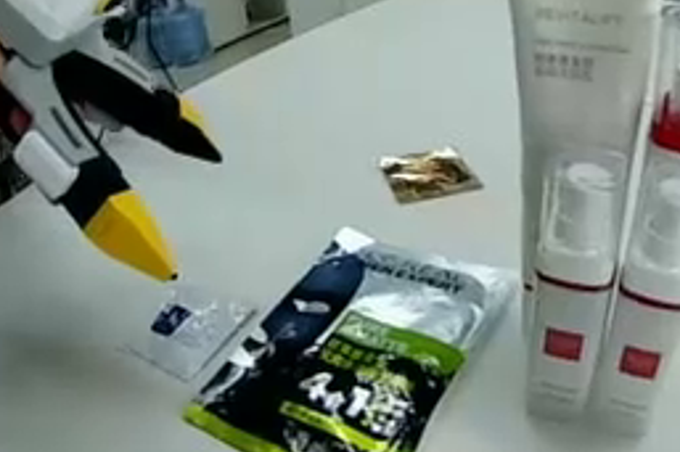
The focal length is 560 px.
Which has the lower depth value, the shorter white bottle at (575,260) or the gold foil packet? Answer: The shorter white bottle is closer to the camera.
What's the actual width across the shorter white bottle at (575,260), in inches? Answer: Approximately 1.1 inches.
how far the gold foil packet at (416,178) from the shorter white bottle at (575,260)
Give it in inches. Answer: 9.7 inches
